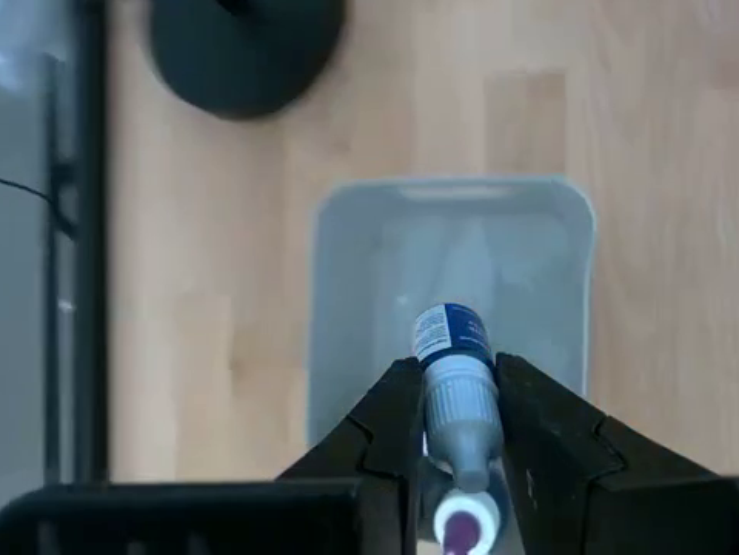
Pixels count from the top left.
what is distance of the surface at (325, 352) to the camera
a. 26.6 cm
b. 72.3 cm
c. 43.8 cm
a
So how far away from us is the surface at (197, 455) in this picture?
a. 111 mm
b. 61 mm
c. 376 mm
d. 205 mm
c
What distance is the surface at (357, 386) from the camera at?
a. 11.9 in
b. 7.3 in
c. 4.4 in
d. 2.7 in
a
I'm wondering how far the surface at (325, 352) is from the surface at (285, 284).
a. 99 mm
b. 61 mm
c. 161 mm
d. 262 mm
a
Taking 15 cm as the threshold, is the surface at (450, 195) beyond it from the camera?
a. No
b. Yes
b
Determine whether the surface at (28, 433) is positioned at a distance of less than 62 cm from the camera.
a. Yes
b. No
a
